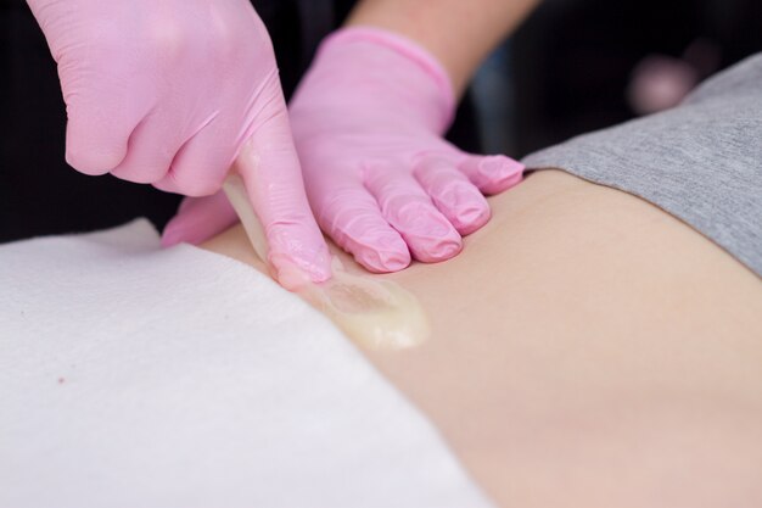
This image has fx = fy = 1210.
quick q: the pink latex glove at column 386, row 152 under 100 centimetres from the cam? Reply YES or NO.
YES.
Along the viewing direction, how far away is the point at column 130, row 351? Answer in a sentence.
From the look of it, the point at column 130, row 351 is 55.6 centimetres from the camera.
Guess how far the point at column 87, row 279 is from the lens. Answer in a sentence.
The camera is separated from the point at column 87, row 279 by 62.1 centimetres.
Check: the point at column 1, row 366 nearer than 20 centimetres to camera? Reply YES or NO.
NO.
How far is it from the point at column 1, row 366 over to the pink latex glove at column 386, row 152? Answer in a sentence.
From the point at column 1, row 366 to the pink latex glove at column 386, row 152 it is 26.2 centimetres.
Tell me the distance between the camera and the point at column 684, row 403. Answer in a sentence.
From where the picture was taken, the point at column 684, row 403 is about 51.7 centimetres away.
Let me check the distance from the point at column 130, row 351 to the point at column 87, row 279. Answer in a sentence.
Taking depth into account, the point at column 130, row 351 and the point at column 87, row 279 are 8.1 centimetres apart.
